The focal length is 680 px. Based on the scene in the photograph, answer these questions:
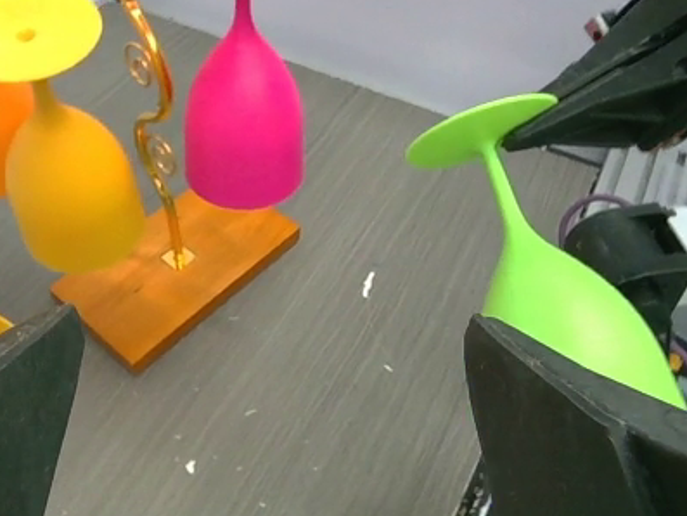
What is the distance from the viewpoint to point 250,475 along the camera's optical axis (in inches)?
20.38

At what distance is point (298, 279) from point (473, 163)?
0.257m

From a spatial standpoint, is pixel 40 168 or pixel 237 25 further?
pixel 237 25

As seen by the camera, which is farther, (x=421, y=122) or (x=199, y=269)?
(x=421, y=122)

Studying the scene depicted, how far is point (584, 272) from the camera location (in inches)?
12.17

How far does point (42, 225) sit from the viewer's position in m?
0.393

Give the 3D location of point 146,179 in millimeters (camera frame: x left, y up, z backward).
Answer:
(213, 85, -715)

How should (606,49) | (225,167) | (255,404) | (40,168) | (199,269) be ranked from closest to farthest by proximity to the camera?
(606,49) → (40,168) → (225,167) → (255,404) → (199,269)

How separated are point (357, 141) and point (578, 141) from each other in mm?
454

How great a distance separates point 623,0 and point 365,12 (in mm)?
296

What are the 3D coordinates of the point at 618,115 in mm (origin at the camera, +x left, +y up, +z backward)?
(-129, 68, -330)

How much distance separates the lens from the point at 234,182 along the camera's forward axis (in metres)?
0.435

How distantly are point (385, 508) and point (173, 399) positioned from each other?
0.621 feet

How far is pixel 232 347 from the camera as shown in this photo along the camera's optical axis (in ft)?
1.938

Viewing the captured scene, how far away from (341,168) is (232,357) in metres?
0.265

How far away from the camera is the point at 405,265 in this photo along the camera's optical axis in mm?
666

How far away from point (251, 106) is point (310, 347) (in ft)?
0.844

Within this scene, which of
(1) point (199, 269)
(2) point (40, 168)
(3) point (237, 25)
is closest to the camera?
(2) point (40, 168)

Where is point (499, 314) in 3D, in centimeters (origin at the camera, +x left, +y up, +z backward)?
(-6.8, -2.5, -30.7)

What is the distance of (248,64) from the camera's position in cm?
39.9

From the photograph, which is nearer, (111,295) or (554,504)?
(554,504)

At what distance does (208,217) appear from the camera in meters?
0.658

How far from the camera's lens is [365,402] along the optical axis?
0.567 metres
